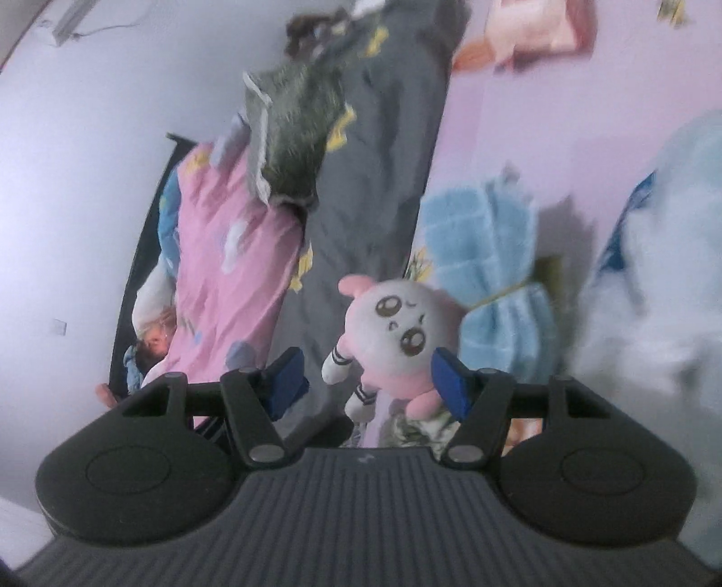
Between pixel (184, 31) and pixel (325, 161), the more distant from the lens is pixel (184, 31).
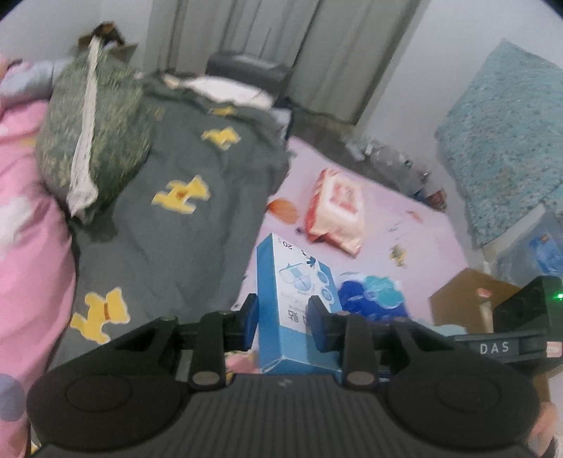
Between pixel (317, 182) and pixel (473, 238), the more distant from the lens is pixel (473, 238).
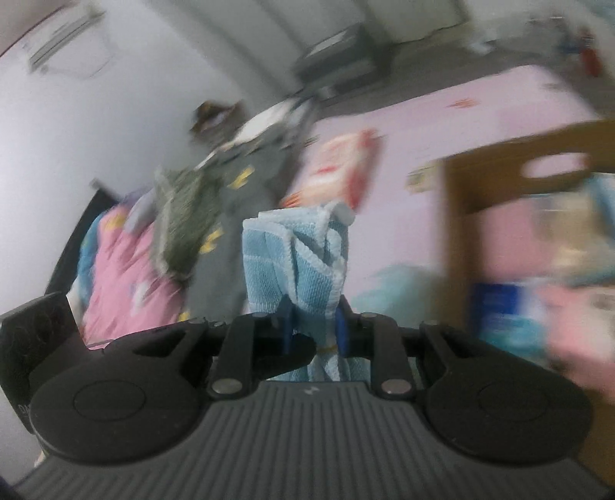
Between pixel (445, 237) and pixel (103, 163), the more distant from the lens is pixel (103, 163).
